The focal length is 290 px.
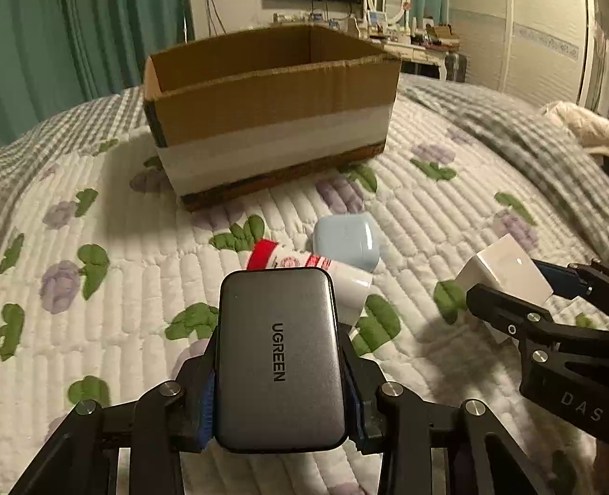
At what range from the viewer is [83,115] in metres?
0.374

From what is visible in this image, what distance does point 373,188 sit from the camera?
0.253m

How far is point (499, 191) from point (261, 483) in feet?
0.992

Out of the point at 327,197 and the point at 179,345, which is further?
the point at 327,197

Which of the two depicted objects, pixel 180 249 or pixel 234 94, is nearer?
pixel 234 94

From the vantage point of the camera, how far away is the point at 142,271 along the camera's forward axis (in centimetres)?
18.4

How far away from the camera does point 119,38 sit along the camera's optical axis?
1347 mm

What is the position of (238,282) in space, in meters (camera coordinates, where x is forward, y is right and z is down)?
(0.098, -0.023, 0.012)

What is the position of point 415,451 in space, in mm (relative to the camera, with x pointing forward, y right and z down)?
(52, 28, 47)

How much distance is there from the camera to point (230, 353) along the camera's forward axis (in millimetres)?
83

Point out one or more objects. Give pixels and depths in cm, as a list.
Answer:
- grey UGREEN charger (281, 353): 8.4 cm
- white charger (505, 269): 13.8 cm
- open cardboard box (271, 114): 19.5 cm

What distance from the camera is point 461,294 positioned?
0.614 feet

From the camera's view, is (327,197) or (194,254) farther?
(327,197)

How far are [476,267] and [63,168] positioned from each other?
43.3 centimetres

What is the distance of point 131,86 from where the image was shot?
1.641m

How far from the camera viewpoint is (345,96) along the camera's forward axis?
0.688 feet

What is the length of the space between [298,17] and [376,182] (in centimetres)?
194.2

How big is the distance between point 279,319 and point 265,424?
0.110ft
